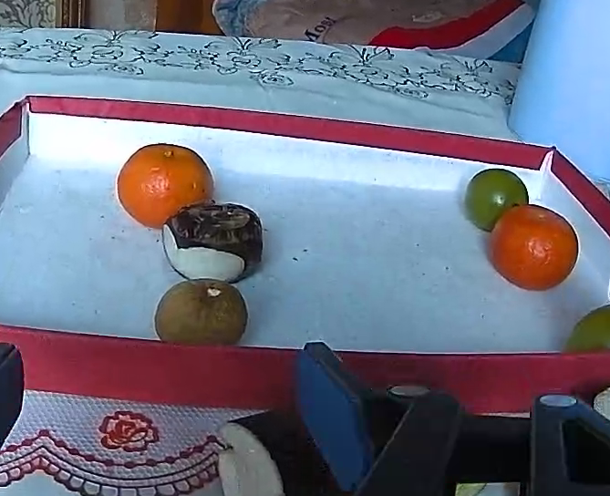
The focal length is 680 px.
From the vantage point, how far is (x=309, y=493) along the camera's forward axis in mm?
171

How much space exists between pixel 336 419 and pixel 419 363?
103 mm

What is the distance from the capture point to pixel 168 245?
0.907ft

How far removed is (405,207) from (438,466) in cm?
29.1

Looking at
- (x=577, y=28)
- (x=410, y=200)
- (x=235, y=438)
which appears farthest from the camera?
(x=577, y=28)

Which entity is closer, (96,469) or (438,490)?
(438,490)

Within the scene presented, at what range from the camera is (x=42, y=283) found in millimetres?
259

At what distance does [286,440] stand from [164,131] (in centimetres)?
22.9

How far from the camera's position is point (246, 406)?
219 millimetres

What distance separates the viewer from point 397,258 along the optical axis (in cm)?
32.3

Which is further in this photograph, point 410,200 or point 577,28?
point 577,28

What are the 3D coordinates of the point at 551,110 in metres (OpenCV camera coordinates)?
(0.191, -0.099, 0.490)

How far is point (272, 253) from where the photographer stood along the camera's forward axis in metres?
0.308

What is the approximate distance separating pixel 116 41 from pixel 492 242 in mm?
403

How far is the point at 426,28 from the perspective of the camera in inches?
51.91

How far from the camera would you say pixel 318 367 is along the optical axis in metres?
0.128

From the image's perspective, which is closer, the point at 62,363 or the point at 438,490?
the point at 438,490

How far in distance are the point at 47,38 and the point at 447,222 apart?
406 mm

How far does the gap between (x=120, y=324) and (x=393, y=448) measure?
0.591ft

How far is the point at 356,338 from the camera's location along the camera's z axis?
266 mm

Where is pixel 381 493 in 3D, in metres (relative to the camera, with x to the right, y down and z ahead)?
(0.010, 0.029, 0.077)

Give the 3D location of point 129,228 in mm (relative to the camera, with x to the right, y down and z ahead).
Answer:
(-80, -9, 306)

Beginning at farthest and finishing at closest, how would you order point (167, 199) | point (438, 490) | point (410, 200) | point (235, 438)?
1. point (410, 200)
2. point (167, 199)
3. point (235, 438)
4. point (438, 490)
